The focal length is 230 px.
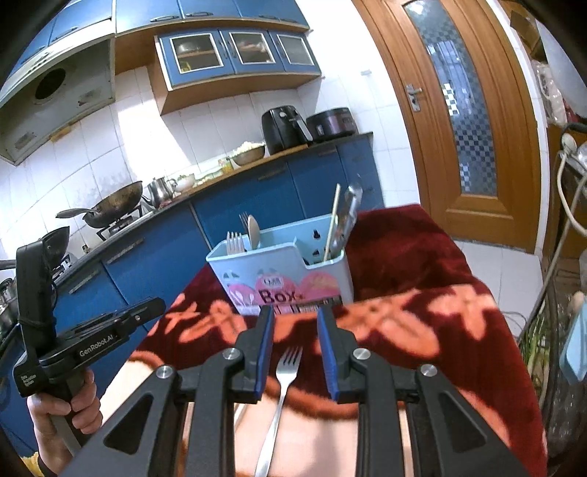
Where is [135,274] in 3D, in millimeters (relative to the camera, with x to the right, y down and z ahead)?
(-534, 66, 620)

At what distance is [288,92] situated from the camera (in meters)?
1.44

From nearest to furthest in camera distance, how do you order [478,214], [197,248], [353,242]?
1. [353,242]
2. [197,248]
3. [478,214]

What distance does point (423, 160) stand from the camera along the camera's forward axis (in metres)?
1.16

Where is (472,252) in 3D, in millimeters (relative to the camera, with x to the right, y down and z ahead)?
(1111, -16, 1081)

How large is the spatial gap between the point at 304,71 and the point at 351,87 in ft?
1.11

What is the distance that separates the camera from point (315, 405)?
17.5cm

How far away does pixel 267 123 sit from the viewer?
1.16m

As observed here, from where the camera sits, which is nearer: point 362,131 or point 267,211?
point 267,211

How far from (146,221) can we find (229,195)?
0.33 metres

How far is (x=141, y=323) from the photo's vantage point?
16.9cm

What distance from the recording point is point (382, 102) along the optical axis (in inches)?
44.06

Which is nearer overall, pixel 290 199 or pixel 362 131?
pixel 290 199

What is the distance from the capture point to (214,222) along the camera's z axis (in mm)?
784

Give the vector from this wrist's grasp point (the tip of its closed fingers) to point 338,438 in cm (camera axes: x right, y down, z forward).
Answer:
(3.6, 11.7, 1.0)

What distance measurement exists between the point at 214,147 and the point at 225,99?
0.36 metres

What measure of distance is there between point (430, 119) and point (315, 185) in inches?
33.08

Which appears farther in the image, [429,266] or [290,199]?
[290,199]

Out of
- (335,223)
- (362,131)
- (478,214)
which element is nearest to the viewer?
(335,223)

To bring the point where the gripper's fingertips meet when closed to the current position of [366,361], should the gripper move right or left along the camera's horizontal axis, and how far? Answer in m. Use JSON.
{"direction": "right", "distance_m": 0.025}

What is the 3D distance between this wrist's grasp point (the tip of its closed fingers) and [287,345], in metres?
0.15

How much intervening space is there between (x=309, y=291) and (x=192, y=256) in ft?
1.98

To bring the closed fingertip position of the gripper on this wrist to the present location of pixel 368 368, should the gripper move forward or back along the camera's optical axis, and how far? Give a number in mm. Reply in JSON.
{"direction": "back", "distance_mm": 59}

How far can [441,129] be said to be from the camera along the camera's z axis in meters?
0.96

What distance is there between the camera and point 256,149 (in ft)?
3.42

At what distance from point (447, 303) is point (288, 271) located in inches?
7.90

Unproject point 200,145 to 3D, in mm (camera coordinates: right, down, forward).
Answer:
(-555, -647, 1133)
